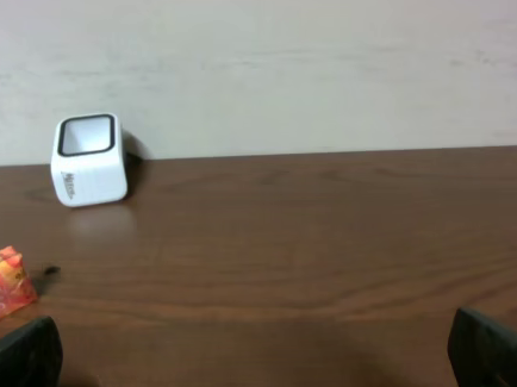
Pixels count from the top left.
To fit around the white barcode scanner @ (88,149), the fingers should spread 0.087 m.
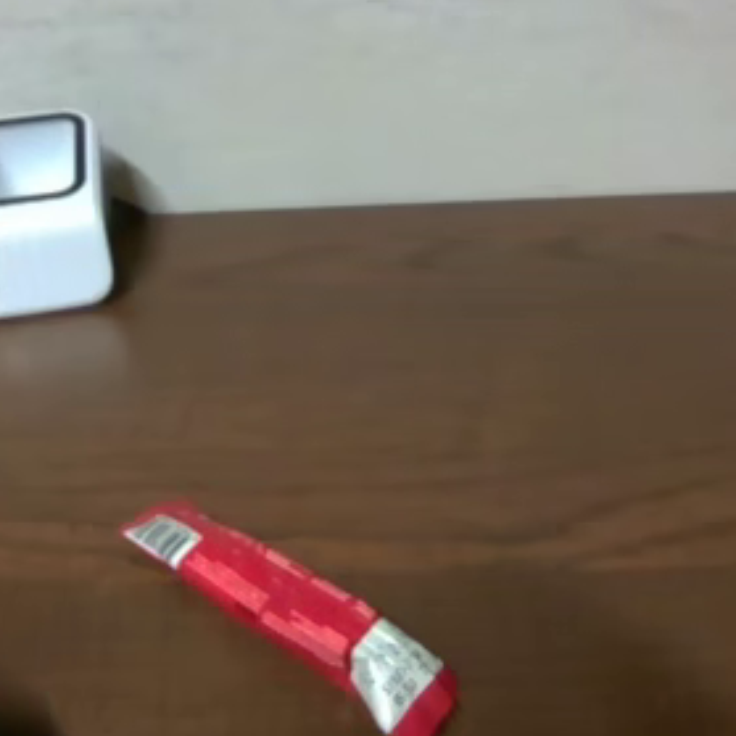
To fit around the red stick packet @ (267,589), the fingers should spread 0.023 m.
